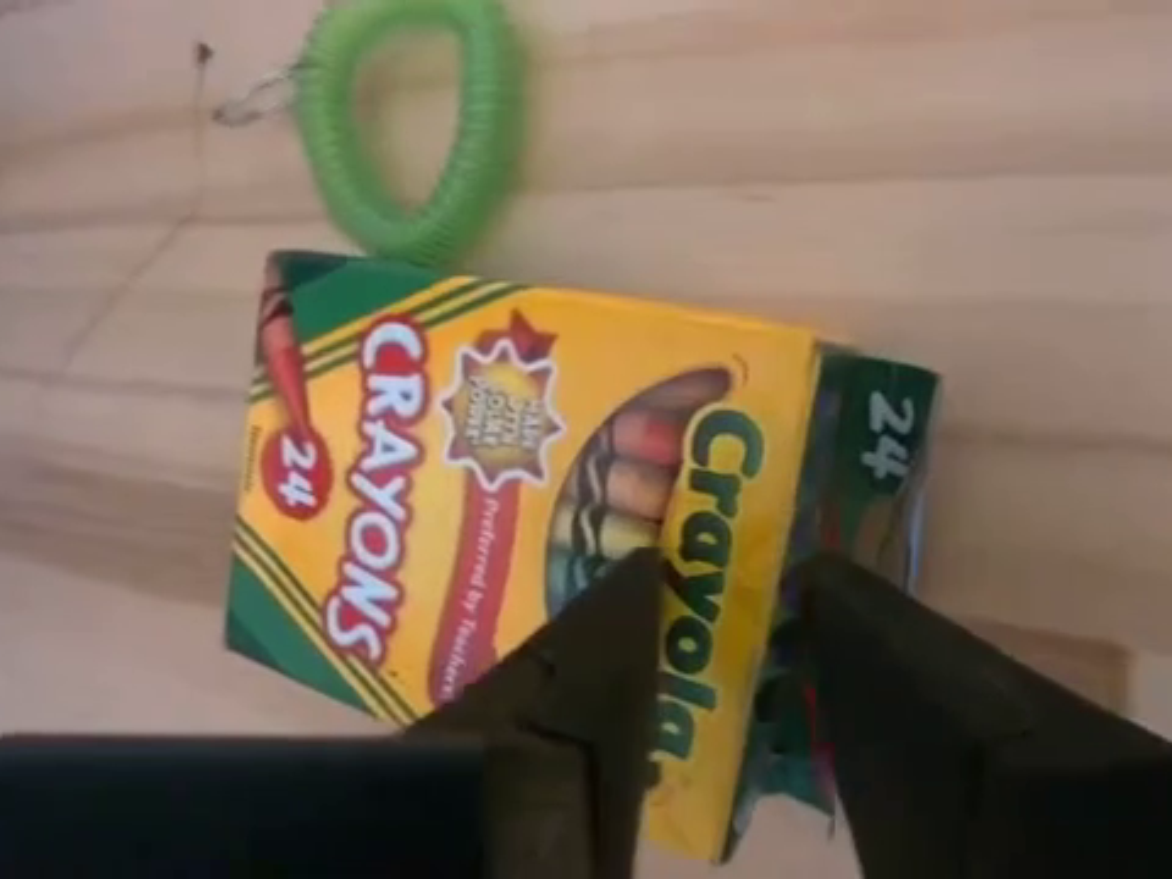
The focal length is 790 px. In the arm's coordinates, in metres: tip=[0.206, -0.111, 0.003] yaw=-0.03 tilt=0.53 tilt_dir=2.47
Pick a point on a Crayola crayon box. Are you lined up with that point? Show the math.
Crayola crayon box: at (557, 538)
Going straight down, the gripper lands at: (748, 579)
Error right in the image ≈ -0.021 m
Error up in the image ≈ 0.006 m
Image right, in the arm's axes = (cos(yaw), sin(yaw)) = (cos(-0.03), sin(-0.03)) = (1.000, -0.030)
Image up, in the arm's axes = (-sin(yaw), cos(yaw)) = (0.030, 1.000)
Move = error right × image right + error up × image up = -0.021 × (1.000, -0.030) + 0.006 × (0.030, 1.000) = (-0.021, 0.007) m
Target = tip + move = (0.206, -0.111) + (-0.021, 0.007) = (0.185, -0.104) m
Length of the move = √((-0.021)² + 0.007²) = 0.022 m
Lined up (within 0.02 m)? 0.022 ≥ 0.02, so no
